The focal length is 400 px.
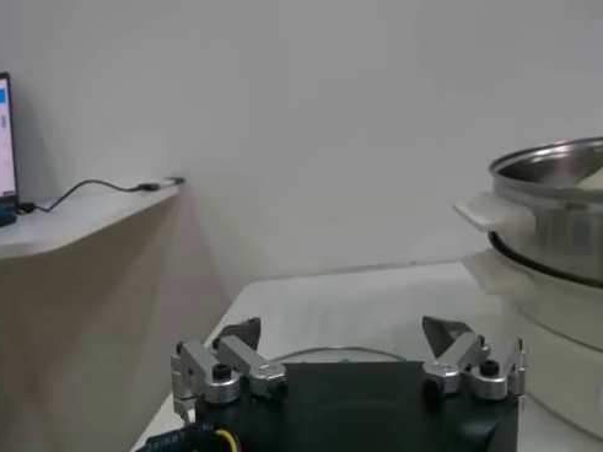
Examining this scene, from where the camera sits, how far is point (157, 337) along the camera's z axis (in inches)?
34.55

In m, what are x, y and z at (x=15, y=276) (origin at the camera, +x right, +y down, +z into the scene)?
(-0.617, 0.110, 0.894)

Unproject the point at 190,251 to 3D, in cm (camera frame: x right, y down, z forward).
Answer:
(-21.9, 5.0, 81.4)

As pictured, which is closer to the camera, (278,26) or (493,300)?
(493,300)

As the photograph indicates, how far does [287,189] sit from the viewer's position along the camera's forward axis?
75.1 cm

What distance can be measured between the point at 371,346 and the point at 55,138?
718mm

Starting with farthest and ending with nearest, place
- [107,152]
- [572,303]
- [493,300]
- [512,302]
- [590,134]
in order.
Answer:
[107,152] → [590,134] → [493,300] → [512,302] → [572,303]

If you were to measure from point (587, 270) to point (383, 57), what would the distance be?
1.609 feet

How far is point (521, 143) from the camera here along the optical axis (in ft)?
2.15

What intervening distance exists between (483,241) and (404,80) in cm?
31.6

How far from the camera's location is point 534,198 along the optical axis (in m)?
0.31

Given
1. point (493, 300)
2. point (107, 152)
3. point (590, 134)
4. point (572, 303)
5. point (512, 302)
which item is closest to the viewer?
point (572, 303)

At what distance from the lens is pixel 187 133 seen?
0.76 meters

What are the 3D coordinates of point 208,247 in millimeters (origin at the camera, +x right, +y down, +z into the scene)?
(-183, 43, 807)

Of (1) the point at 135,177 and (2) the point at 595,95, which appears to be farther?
(1) the point at 135,177

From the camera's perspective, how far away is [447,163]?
68.7 centimetres

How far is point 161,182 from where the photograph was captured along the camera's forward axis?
2.507 feet

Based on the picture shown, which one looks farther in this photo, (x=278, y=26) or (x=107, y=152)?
(x=107, y=152)

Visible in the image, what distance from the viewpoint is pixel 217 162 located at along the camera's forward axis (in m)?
0.76

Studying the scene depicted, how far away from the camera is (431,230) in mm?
725

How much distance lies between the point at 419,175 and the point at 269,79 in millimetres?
309

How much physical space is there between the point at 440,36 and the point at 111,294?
0.80m

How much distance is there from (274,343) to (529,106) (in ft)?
1.80
